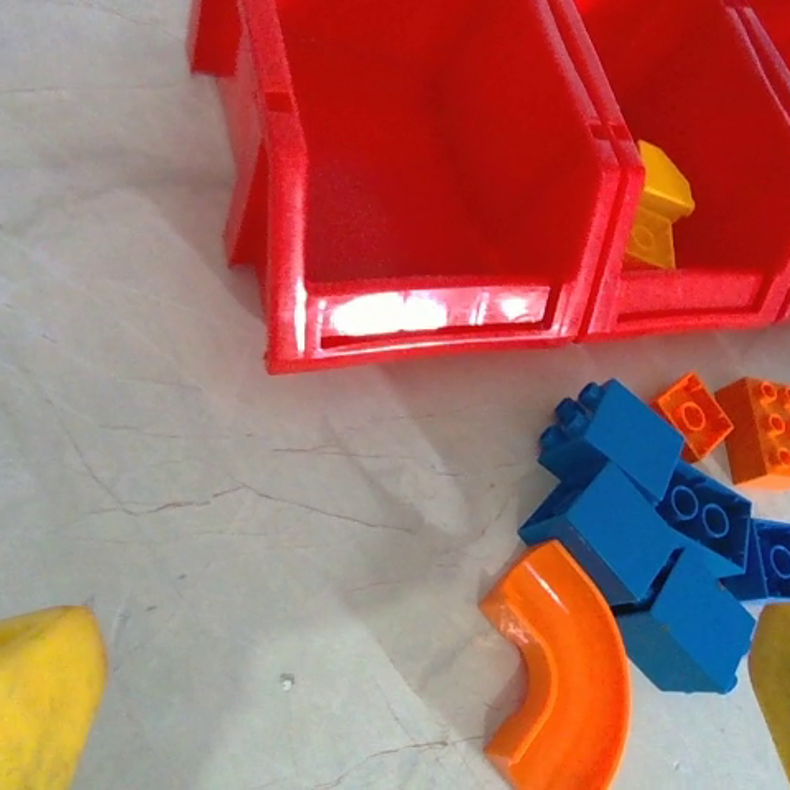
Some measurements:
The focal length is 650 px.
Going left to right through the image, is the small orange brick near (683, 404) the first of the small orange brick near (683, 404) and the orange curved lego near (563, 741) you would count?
No
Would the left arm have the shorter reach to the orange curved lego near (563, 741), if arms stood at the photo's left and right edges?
No
